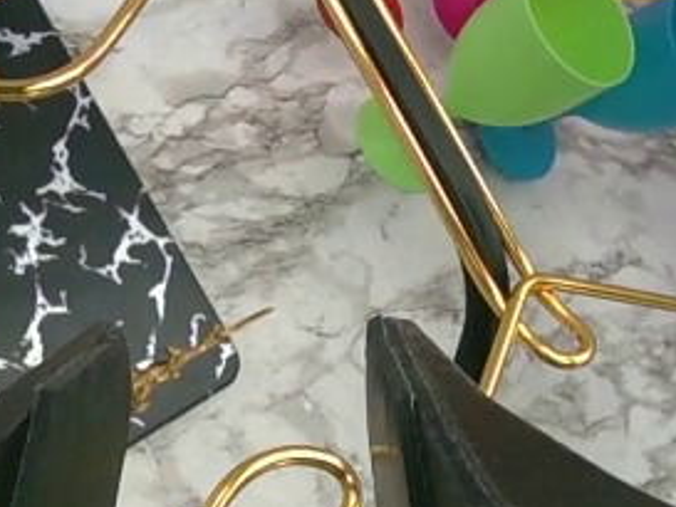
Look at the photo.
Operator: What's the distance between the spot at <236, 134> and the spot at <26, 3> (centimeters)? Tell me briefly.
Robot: Measured point to point, the spot at <236, 134> and the spot at <26, 3> are 14.4 centimeters apart.
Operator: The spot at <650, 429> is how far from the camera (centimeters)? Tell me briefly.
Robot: Relative to the camera, the spot at <650, 429> sits at a depth of 70.2 centimeters.
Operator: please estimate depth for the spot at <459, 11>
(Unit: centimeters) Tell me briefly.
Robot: From where the picture was taken, the spot at <459, 11> is about 72.5 centimeters away.
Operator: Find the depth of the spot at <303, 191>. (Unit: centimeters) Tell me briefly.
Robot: The estimated depth of the spot at <303, 191> from the camera is 60.0 centimeters.
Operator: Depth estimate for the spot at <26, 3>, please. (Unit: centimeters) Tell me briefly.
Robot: In camera coordinates, the spot at <26, 3> has a depth of 51.2 centimeters.
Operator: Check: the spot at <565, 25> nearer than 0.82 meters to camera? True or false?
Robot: true
